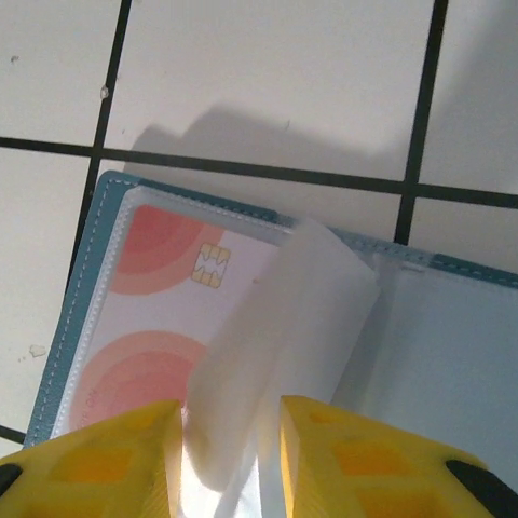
Which side edge, left or right, could the credit card at (155, 313) reach with the shorter sideways trip?
left
Moving the card holder at (479, 356) which way, left or right, would make it more off-centre in the picture?
right
